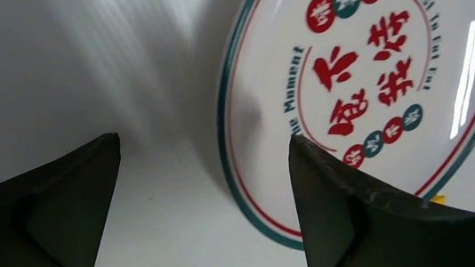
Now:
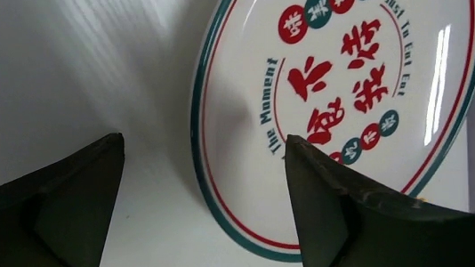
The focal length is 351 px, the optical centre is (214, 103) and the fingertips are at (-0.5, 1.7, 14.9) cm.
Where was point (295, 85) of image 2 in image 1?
[320, 75]
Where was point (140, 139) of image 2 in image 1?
[159, 129]
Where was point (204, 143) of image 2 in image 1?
[229, 131]
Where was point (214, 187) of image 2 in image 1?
[239, 177]
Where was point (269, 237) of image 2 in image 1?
[291, 227]
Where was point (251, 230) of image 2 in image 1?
[274, 219]
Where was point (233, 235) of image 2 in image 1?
[256, 224]
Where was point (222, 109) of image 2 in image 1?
[247, 98]
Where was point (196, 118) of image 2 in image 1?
[222, 105]
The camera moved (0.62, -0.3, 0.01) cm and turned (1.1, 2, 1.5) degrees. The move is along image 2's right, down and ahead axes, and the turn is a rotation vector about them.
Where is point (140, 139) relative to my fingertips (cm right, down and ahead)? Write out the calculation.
In image 1: (159, 129)
Lens distortion: small
With the camera's turn undone = (159, 129) rotated by (-1.1, -2, -1.5) degrees = (147, 138)
Parallax in x = 147 - 140 = 7 px, too small to triangulate
Depth: about 15.5 cm
Right of the camera = (x - centre x) * depth / focal length = (140 - 214) * 15.5 / 351 = -3.3 cm
Down from the camera = (y - centre y) * depth / focal length = (139 - 103) * 15.5 / 351 = 1.6 cm
Offset = (right, down, depth) - fingertips = (-3.3, 1.6, 15.5) - (-0.5, 1.7, 14.9) = (-2.8, -0.1, 0.6) cm
Between the fingers? maybe
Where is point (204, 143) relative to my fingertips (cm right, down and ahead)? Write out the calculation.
In image 1: (229, 131)
Lens distortion: small
With the camera's turn undone = (229, 131) rotated by (-1.1, -2, -1.5) degrees = (218, 138)
Parallax in x = 218 - 204 = 14 px
Pixels from centre = 218 - 214 = 4 px
Depth = (focal length * move right - pixels from centre * move ahead) / parallax = (351 * 0.62 - 4 * 0.01) / 14 = (217.62 - 0.04) / 14 = 217.58 / 14 = 15.5 cm
Right of the camera = (x - centre x) * depth / focal length = (204 - 214) * 15.5 / 351 = -0.4 cm
Down from the camera = (y - centre y) * depth / focal length = (143 - 103) * 15.5 / 351 = 1.8 cm
Offset = (right, down, depth) - fingertips = (-0.4, 1.8, 15.5) - (-0.5, 1.7, 14.9) = (0.1, 0.1, 0.6) cm
Between the fingers? yes
